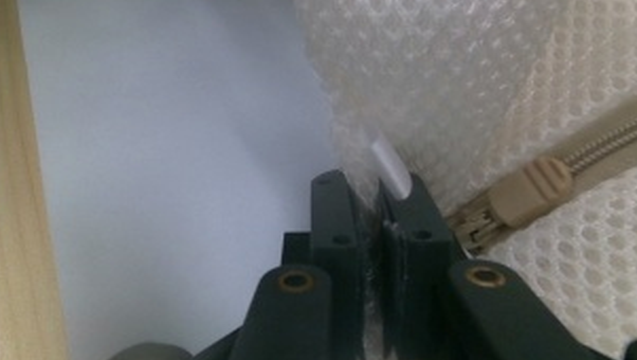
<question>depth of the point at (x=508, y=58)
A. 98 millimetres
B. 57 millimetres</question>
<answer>A</answer>
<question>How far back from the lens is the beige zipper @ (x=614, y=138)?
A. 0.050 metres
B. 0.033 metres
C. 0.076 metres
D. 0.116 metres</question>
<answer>D</answer>
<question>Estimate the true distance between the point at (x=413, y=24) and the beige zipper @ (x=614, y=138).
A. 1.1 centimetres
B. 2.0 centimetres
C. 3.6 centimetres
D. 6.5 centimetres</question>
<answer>D</answer>
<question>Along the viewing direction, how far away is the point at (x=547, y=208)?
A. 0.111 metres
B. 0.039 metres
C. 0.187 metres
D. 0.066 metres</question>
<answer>A</answer>
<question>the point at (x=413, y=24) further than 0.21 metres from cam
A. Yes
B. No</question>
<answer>B</answer>
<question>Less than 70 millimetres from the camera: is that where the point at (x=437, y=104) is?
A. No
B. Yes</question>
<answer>A</answer>
